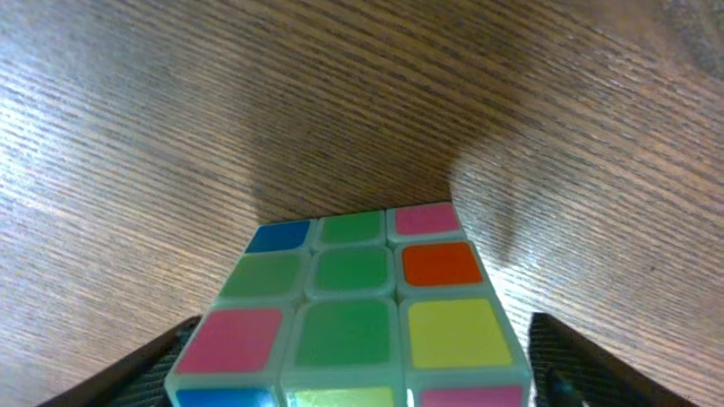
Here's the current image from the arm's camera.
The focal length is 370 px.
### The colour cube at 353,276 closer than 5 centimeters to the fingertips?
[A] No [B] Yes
[B]

